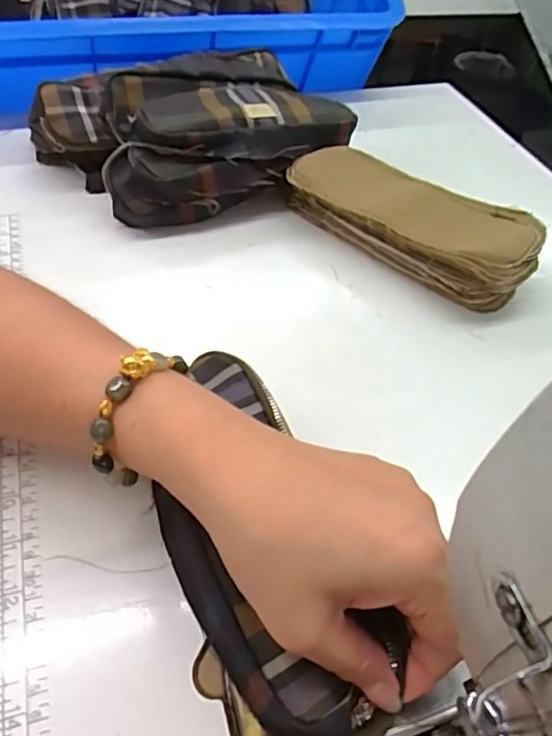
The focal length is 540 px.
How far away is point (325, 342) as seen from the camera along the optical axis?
0.395 m

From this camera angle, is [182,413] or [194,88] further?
[194,88]

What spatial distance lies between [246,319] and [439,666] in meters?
0.254

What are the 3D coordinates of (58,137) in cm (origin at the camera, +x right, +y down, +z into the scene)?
(-17.1, -18.1, 42.8)

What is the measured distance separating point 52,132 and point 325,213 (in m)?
0.222

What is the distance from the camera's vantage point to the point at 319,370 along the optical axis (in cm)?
39.3

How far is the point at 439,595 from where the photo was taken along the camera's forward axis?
195 millimetres

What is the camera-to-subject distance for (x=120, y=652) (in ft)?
0.760

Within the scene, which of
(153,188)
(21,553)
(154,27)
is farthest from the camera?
(154,27)

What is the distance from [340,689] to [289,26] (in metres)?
0.569

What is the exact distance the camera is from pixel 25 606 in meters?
0.240

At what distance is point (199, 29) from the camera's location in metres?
0.513

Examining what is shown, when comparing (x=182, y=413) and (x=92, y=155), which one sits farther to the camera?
(x=92, y=155)

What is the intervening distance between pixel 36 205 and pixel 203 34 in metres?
0.229

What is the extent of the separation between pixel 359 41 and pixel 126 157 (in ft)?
1.027

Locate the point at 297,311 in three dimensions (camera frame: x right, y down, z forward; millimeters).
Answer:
(16, -42, 402)

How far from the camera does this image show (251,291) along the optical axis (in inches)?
15.88

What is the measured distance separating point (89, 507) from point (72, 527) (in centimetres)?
1.3

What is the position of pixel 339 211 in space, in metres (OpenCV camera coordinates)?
(0.048, -0.120, 0.423)

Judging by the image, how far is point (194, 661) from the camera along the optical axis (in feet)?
0.758

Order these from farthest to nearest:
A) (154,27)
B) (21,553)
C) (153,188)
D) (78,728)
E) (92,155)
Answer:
(154,27), (92,155), (153,188), (21,553), (78,728)

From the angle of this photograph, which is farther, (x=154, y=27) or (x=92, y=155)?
(x=154, y=27)

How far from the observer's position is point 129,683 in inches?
8.83
